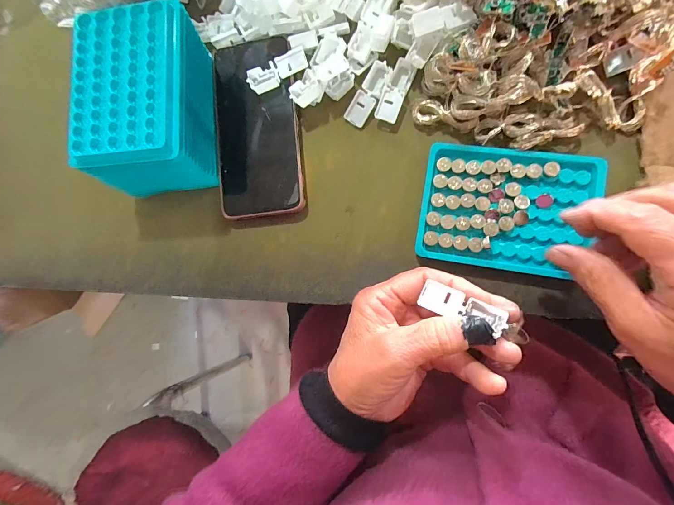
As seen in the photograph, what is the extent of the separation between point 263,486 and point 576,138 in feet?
1.152

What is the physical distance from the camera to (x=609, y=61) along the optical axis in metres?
0.265

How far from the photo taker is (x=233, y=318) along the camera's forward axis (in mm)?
1066

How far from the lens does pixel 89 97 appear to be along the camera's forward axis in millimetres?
261

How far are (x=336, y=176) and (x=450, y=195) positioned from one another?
0.100 meters

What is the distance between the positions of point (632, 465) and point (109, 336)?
4.060ft

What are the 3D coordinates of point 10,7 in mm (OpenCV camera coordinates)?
(-370, -278, 379)

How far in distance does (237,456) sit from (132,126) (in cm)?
26.2

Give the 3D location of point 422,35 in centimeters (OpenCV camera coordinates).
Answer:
(7.0, -17.8, 27.1)

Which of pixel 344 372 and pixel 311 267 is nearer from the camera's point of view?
pixel 344 372

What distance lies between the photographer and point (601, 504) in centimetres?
21.7

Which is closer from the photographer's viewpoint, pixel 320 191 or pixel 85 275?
pixel 320 191

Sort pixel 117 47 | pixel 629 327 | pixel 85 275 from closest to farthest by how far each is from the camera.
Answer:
pixel 629 327
pixel 117 47
pixel 85 275

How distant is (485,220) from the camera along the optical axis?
263mm

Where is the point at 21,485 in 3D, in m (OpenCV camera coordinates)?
(-1.053, 0.777, 1.135)

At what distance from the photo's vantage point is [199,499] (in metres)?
0.250

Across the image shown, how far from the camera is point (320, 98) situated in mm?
298

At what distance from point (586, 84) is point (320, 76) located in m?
0.204

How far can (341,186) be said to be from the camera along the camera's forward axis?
0.975 ft

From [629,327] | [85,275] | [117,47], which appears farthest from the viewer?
[85,275]

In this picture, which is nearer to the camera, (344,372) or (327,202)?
(344,372)

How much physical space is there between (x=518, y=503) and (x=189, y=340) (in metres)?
1.051

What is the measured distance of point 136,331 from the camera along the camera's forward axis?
1.092 meters
